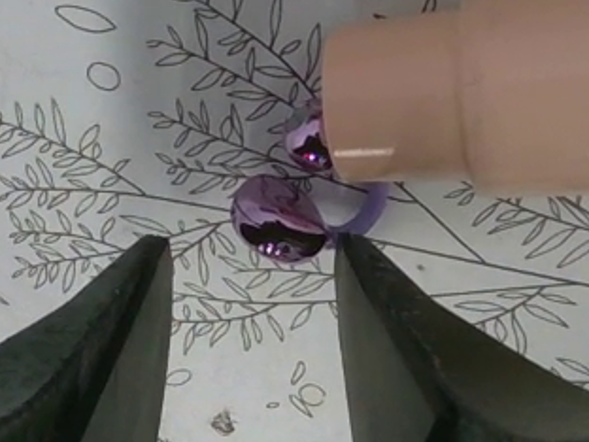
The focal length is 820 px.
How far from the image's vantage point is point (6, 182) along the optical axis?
0.546 feet

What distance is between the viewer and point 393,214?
155mm

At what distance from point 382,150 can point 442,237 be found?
4.0cm

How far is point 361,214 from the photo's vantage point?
155mm

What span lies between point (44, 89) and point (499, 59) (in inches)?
3.44

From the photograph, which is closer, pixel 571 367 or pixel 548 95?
pixel 548 95

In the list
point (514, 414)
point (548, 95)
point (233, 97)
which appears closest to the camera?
point (514, 414)

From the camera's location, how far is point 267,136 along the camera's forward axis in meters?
0.151

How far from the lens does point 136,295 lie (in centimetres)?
11.2

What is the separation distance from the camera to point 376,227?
0.516 feet

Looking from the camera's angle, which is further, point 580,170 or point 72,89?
point 72,89

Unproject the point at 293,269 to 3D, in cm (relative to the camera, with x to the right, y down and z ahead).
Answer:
(0.0, 0.9, 16.6)

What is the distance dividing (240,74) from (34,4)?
40 millimetres

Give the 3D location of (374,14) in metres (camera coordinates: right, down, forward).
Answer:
(0.013, -0.035, 0.135)

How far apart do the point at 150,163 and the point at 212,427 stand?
6.9 centimetres

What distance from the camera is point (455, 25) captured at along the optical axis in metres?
0.113

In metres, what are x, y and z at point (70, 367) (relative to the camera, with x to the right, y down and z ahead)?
(-0.024, 0.015, 0.086)

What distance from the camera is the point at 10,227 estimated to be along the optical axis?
6.78 inches

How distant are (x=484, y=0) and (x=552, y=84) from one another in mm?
16

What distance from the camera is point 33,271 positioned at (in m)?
0.178

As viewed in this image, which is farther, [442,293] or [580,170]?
[442,293]

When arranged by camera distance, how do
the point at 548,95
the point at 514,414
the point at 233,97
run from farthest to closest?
the point at 233,97, the point at 548,95, the point at 514,414

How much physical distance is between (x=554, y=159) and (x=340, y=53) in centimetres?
3.4
